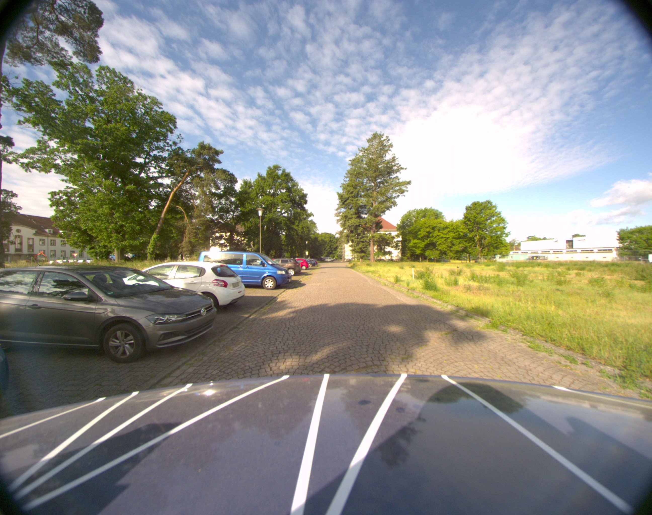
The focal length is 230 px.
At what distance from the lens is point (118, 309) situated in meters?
3.64

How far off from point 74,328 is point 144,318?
0.97m

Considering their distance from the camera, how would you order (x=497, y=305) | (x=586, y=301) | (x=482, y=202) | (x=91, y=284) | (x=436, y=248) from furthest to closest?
(x=436, y=248) → (x=482, y=202) → (x=586, y=301) → (x=497, y=305) → (x=91, y=284)

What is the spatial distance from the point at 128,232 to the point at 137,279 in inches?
1691

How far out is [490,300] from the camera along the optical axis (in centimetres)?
801

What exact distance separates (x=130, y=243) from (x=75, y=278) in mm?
36424

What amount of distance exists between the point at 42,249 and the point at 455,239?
4891 inches

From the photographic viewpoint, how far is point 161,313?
3.79 m

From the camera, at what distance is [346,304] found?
8348 mm

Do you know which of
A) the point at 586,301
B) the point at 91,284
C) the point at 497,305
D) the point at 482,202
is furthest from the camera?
the point at 482,202

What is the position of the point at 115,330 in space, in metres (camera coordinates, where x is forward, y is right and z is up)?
(3.34, -3.09, -1.02)

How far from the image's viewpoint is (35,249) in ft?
245

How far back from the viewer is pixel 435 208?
72467 mm

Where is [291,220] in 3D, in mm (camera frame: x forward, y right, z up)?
(69879, -11050, 11904)

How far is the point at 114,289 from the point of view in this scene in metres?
4.97

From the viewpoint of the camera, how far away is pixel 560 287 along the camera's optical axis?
10700 millimetres

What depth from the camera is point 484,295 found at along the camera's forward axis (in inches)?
339

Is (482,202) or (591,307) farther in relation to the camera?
(482,202)

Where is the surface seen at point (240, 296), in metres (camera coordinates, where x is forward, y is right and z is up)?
(7.25, -2.75, -1.14)

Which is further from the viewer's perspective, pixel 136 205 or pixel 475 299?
pixel 136 205

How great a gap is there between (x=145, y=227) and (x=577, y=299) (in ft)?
158

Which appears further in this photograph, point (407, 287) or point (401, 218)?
point (401, 218)

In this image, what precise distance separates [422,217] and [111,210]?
69.8 meters
